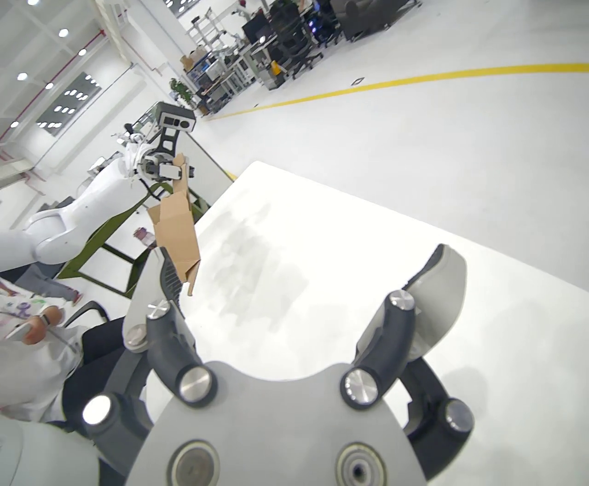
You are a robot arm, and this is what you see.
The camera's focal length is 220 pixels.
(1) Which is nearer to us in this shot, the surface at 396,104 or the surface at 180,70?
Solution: surface at 396,104
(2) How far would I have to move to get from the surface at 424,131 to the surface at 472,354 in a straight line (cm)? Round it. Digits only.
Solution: 148
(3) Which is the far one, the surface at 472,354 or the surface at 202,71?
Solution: surface at 202,71
